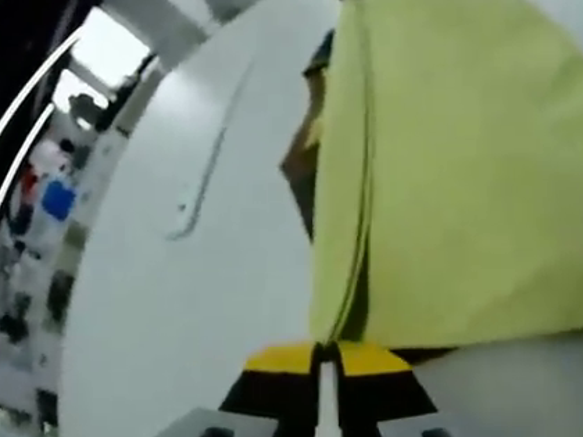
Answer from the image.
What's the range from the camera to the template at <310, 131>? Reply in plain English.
21.5 cm or so.
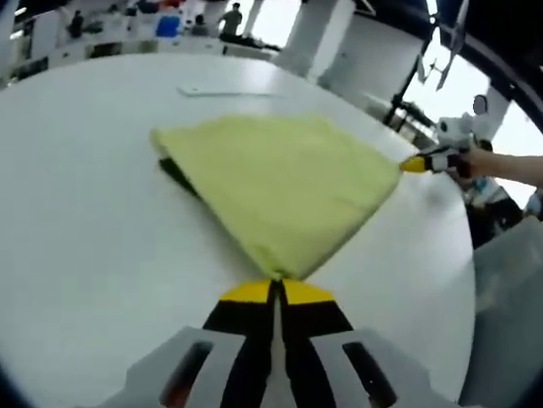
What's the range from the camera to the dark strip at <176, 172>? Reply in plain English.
18.6 cm or so.
